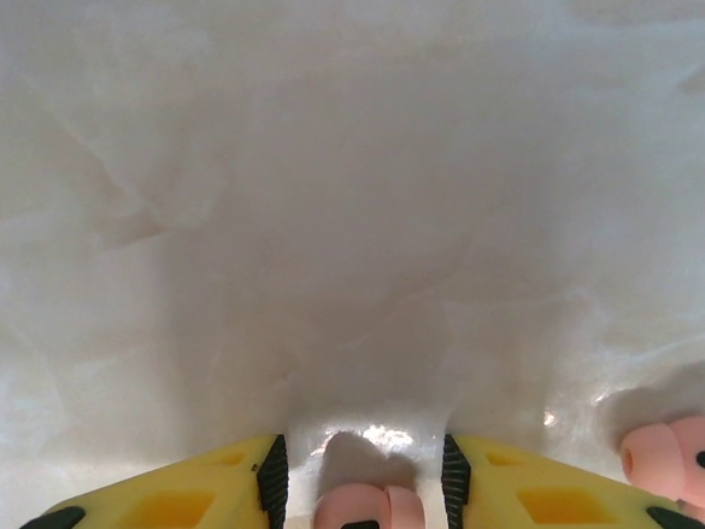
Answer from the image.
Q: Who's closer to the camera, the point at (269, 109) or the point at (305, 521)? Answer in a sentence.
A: It looks like the point at (269, 109) is nearer.
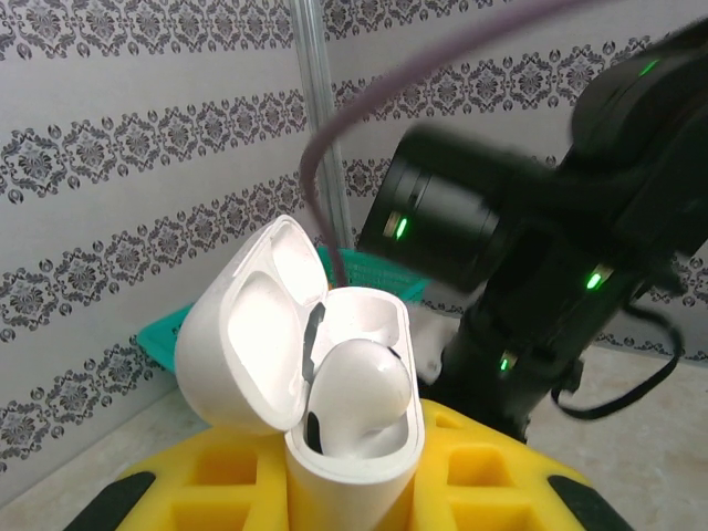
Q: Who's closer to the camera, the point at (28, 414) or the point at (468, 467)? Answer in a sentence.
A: It looks like the point at (468, 467) is nearer.
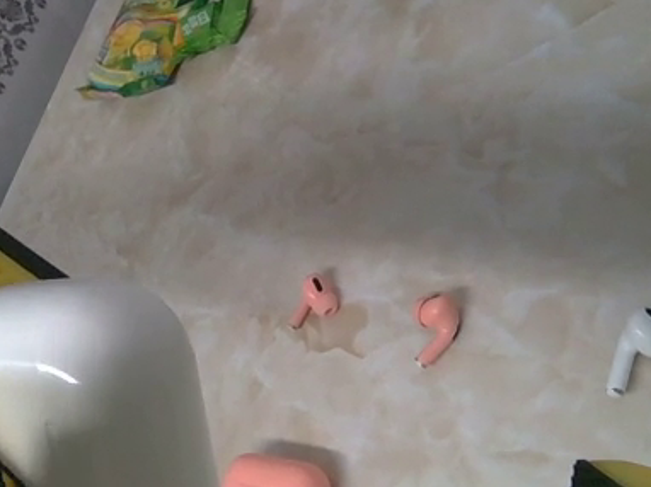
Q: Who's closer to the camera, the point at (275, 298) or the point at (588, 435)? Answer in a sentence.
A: It looks like the point at (588, 435) is nearer.
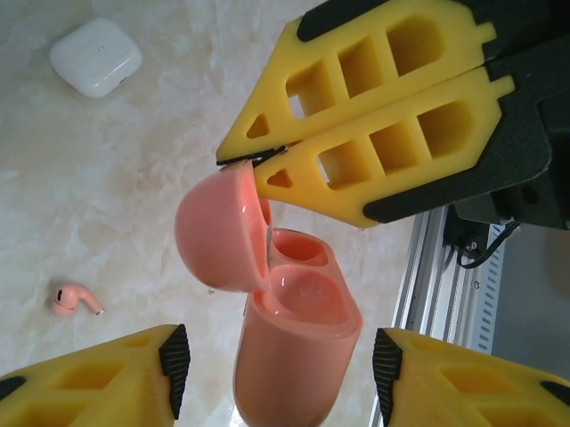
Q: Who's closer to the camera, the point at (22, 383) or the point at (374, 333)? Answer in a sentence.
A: It looks like the point at (22, 383) is nearer.
